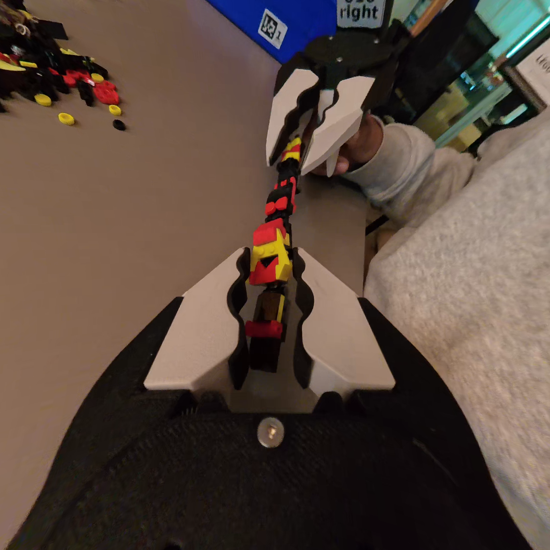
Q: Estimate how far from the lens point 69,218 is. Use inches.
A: Approx. 5.3 in
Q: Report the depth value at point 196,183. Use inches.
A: Approx. 7.7 in
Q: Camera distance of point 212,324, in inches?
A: Approx. 3.2 in
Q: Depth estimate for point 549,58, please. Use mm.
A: Approx. 498 mm
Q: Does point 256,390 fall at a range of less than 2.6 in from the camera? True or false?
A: False
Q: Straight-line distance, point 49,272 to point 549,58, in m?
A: Approx. 0.930 m
